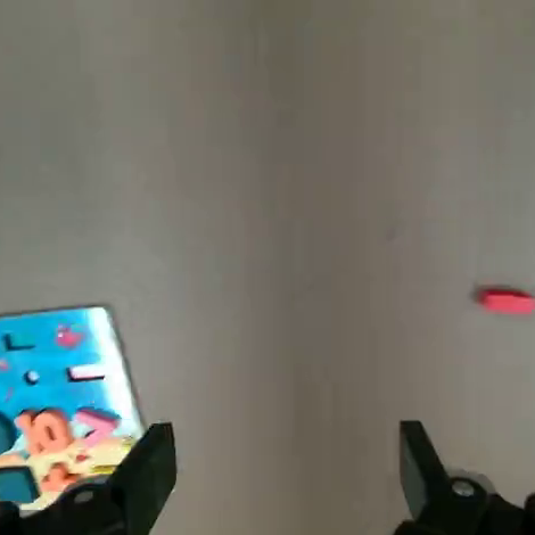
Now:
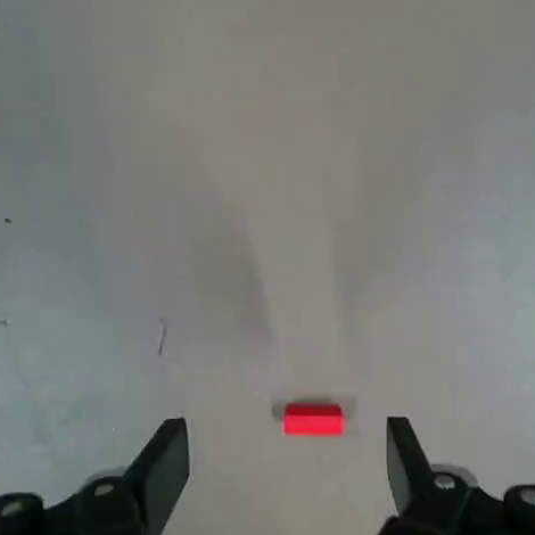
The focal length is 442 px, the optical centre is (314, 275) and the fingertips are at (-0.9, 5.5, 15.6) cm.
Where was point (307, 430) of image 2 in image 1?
[504, 309]
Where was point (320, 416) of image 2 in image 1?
[515, 299]
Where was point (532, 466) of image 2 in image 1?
out of view
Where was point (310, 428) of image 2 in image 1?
[506, 307]
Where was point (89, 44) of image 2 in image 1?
out of view
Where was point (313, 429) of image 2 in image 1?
[509, 308]
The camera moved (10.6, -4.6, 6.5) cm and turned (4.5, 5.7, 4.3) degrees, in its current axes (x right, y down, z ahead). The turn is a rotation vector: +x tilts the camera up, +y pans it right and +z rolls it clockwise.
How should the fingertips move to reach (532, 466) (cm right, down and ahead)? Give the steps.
Same point in image 1: out of view, so can't triangulate
Depth by eye ~ 25.2 cm
Right of the camera = (x - centre x) * depth / focal length = (532 - 314) * 25.2 / 442 = 12.4 cm
Down from the camera = (y - centre y) * depth / focal length = (466 - 275) * 25.2 / 442 = 10.9 cm
Offset = (right, down, depth) - fingertips = (12.4, 10.9, 25.2) - (-0.9, 5.5, 15.6) = (13.3, 5.4, 9.6) cm
If I closed now, would that point be between the fingertips? no
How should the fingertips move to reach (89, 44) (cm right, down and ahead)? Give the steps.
Same point in image 1: out of view, so can't triangulate
Depth by eye ~ 21.1 cm
Right of the camera ~ -10.9 cm
Down from the camera ~ -11.1 cm
Offset = (right, down, depth) - fingertips = (-10.9, -11.1, 21.1) - (-0.9, 5.5, 15.6) = (-10.0, -16.6, 5.5) cm
If I closed now, would that point be between the fingertips? no
